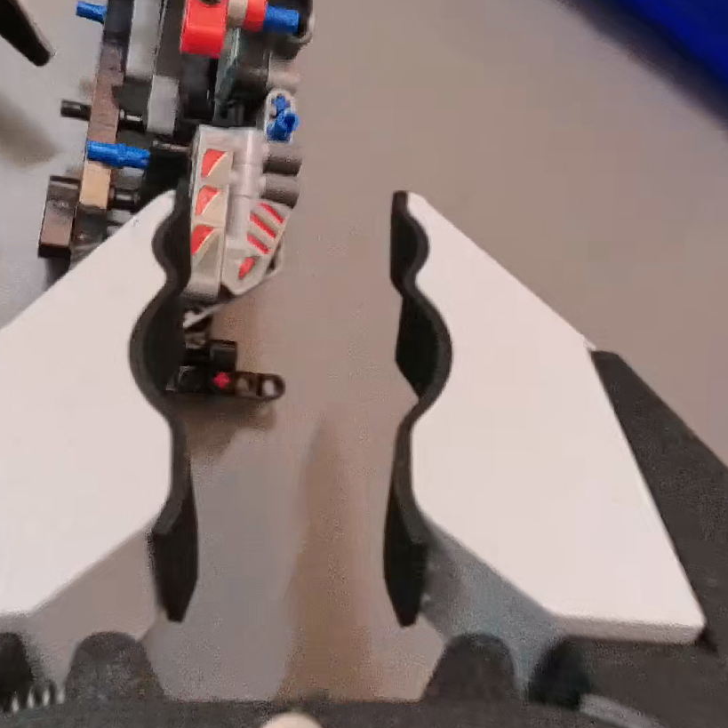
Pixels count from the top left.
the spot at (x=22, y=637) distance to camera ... 0.064 meters
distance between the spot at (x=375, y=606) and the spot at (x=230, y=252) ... 0.124 meters
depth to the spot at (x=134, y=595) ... 0.073 meters
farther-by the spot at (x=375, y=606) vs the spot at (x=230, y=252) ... 0.076 meters
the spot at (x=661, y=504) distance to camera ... 0.079 meters
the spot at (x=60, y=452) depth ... 0.076 meters
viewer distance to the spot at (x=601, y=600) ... 0.070 meters
